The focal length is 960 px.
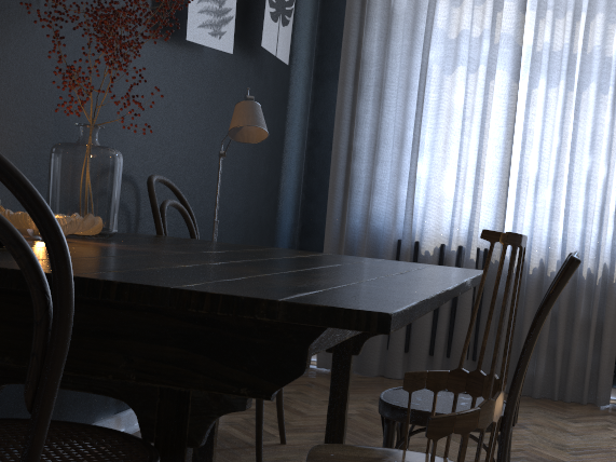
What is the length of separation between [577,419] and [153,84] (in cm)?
245

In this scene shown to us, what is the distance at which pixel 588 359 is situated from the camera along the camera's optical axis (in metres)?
4.73

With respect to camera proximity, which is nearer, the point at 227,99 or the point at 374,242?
the point at 227,99

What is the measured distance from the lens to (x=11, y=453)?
1.48 m

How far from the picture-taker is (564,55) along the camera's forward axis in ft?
15.8

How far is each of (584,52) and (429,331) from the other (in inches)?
64.3

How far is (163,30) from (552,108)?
2.19 meters

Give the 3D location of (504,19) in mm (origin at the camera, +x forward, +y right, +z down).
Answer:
(4936, 1016, -1091)

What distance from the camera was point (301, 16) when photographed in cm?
506

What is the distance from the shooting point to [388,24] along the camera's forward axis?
199 inches

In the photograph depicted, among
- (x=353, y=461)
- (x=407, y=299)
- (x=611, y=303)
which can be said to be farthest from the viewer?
(x=611, y=303)

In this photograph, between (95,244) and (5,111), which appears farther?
(5,111)

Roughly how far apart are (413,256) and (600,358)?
1.10m

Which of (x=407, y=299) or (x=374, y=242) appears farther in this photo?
(x=374, y=242)

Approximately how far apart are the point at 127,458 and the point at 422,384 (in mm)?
711

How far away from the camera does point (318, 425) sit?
149 inches

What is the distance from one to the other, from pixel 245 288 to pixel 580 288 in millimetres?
3597

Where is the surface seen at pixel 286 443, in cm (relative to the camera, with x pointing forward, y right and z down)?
(346, -8, 77)

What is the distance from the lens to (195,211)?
392cm

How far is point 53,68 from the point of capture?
2.81 metres

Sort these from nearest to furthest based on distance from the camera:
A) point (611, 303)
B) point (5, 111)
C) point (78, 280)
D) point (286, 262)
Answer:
1. point (78, 280)
2. point (286, 262)
3. point (5, 111)
4. point (611, 303)

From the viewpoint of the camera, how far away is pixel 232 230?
4.36m

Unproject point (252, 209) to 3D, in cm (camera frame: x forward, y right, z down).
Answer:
(460, -26, -10)
